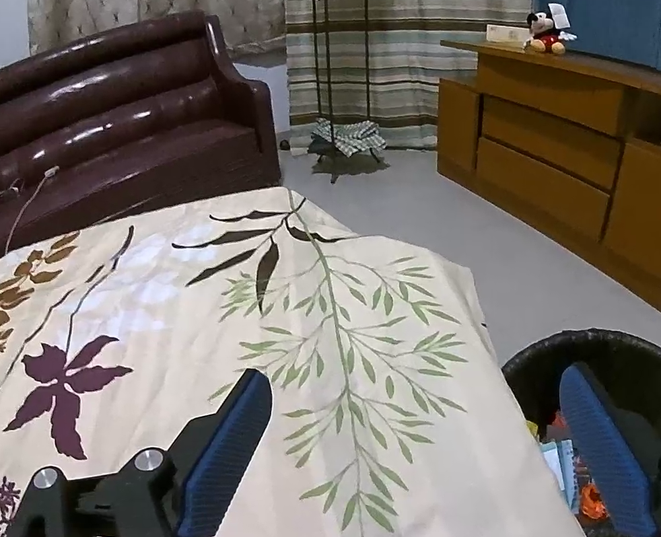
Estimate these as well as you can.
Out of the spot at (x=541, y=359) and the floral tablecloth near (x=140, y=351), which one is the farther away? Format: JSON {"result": "spot at (x=541, y=359)"}
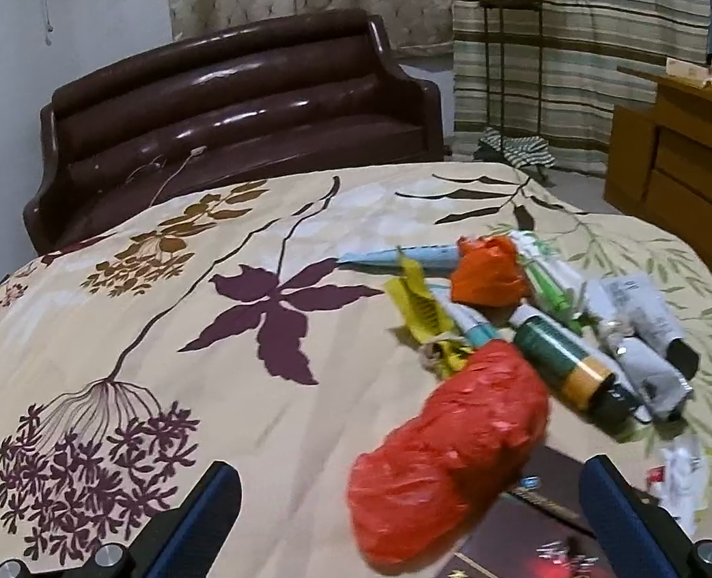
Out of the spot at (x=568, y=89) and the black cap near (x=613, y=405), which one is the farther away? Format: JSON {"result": "spot at (x=568, y=89)"}
